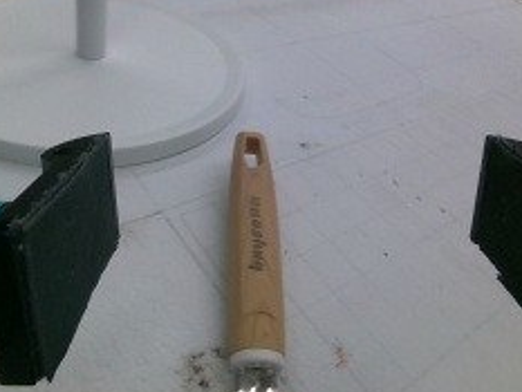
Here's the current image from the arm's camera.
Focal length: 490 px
In reality, the wooden handle is 20 mm wide.
The distance from the camera to the wooden handle is 182 mm.
